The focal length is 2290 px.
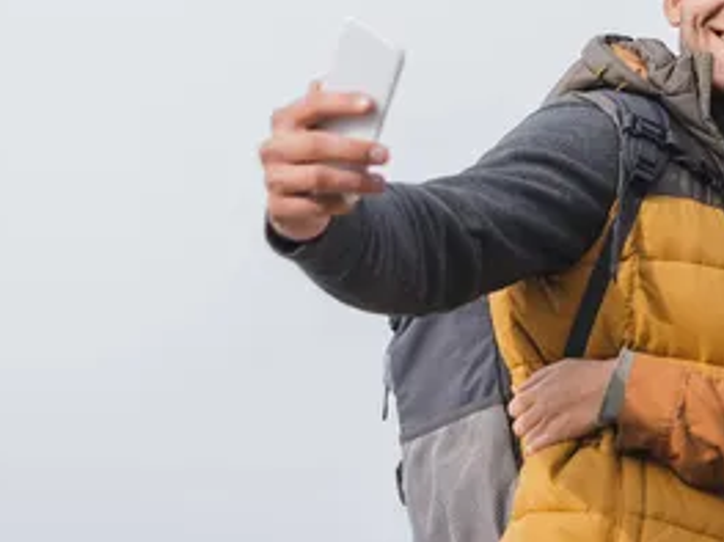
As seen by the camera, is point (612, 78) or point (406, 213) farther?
point (612, 78)

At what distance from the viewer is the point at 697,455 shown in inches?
153

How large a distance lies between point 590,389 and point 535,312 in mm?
185

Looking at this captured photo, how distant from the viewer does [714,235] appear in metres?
4.07

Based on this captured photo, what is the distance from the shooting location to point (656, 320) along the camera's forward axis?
4.00 meters

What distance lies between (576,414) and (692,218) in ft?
1.38

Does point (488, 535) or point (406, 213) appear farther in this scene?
point (488, 535)

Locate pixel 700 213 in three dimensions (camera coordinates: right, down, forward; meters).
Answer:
(0.61, -0.10, 4.07)

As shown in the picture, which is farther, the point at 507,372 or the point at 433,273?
the point at 507,372

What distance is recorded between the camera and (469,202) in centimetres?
364

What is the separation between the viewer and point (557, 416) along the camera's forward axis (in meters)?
3.94

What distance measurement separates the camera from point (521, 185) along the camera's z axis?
3766mm

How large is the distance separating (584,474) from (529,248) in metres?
0.45

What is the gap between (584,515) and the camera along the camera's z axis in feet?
12.9

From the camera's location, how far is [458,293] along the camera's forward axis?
3.63m

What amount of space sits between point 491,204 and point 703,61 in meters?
0.77

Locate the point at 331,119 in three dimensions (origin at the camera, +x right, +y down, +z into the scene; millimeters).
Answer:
(-42, -209, 3162)

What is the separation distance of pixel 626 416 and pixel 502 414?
349 mm

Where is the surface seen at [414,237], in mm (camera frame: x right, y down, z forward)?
(79, -50, 3475)

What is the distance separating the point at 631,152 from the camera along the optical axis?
13.0 feet

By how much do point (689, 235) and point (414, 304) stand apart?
2.32 ft
